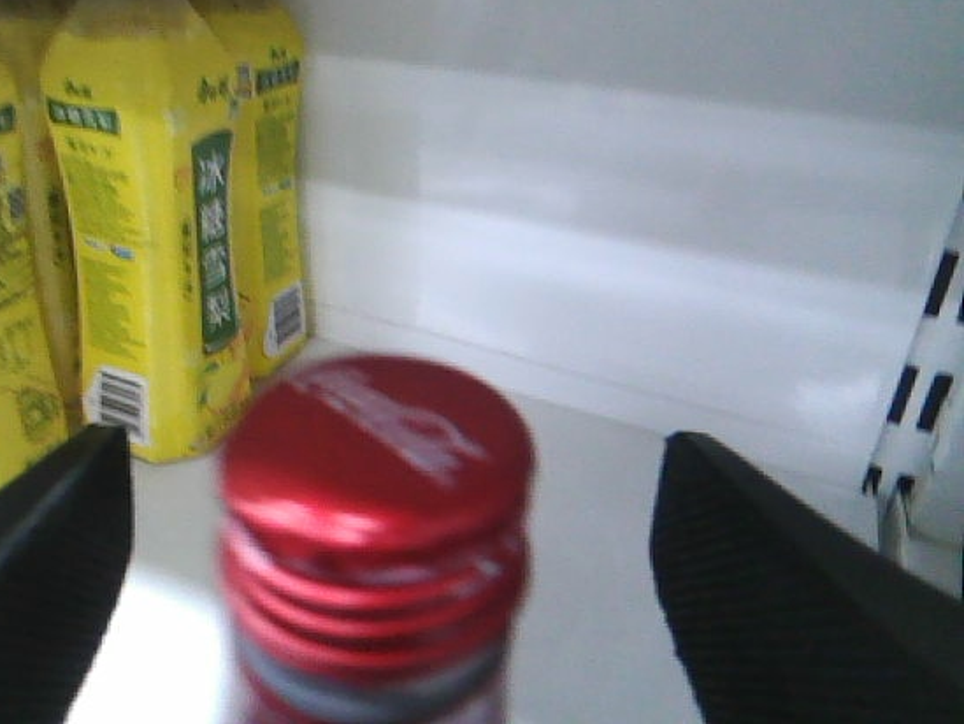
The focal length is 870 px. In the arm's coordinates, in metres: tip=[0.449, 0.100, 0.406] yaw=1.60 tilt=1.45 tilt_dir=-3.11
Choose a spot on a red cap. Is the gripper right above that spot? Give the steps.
Red cap: at (376, 473)
Spot straight below the gripper: (401, 493)
Error right in the image ~ -0.003 m
Error up in the image ~ -0.026 m, after correcting for the viewing angle (in raw pixels, the point is above the landing spot)
Image right, in the arm's axes = (cos(yaw), sin(yaw)) = (cos(1.60), sin(1.60)) = (-0.029, 1.000)
Image up, in the arm's axes = (-sin(yaw), cos(yaw)) = (-1.000, -0.029)
Move = error right * image right + error up * image up = -0.003 * (-0.029, 1.000) + (-0.026) * (-1.000, -0.029) = (0.026, -0.002) m
Goal = tip + move = (0.449, 0.100) + (0.026, -0.002) = (0.475, 0.098) m
Length of the move = sqrt(0.026**2 + (-0.002)**2) = 0.026 m
Lined up (within 0.02 m)? 0.026 >= 0.02, so no
